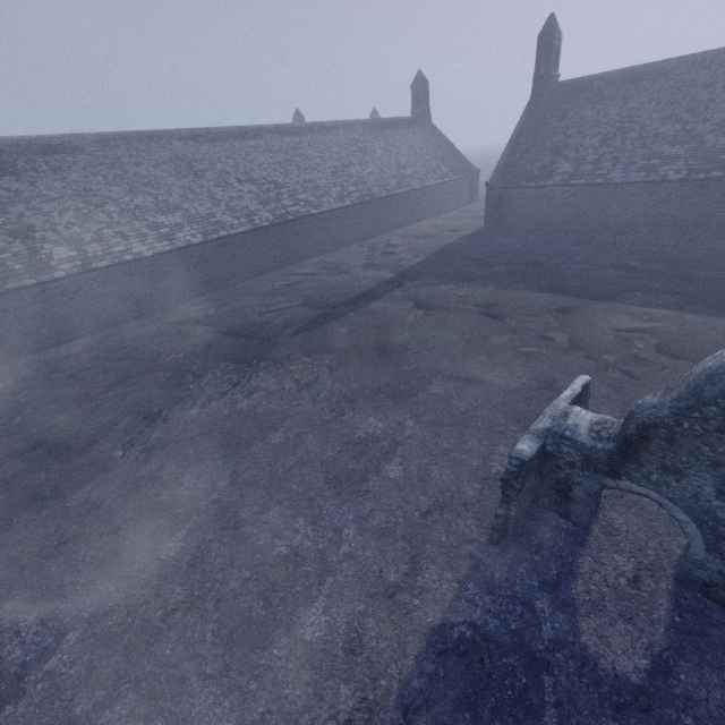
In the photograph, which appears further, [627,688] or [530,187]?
[530,187]

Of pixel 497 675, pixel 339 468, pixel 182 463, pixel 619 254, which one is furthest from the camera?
pixel 619 254

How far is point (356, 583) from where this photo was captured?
6.05 meters

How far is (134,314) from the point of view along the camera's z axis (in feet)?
64.9

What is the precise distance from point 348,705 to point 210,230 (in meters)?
22.9

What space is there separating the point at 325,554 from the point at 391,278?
1622 cm

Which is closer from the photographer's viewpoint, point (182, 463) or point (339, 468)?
point (339, 468)

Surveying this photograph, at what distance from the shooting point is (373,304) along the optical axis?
17.2m

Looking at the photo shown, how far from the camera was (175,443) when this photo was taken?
9844 mm

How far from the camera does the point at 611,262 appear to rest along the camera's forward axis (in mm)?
18344

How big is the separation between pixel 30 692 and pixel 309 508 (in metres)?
4.70

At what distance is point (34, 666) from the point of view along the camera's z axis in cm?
555

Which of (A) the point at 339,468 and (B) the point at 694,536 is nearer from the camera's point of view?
(B) the point at 694,536

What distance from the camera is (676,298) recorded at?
13906mm

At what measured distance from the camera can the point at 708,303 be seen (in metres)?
13.3

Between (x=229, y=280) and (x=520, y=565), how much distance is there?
22.2 m

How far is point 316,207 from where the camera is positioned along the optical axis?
87.4 ft

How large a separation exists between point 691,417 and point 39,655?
10.0m

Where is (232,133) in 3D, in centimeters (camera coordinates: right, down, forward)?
(-959, -1696, 2680)

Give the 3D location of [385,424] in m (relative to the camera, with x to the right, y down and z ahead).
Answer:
(0.61, 1.62, 9.51)

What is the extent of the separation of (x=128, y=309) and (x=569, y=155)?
29467mm

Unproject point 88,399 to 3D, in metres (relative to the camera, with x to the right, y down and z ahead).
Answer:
(-9.43, 1.27, 12.50)

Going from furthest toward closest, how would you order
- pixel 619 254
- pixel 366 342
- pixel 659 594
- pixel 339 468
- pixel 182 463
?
pixel 619 254, pixel 366 342, pixel 182 463, pixel 339 468, pixel 659 594
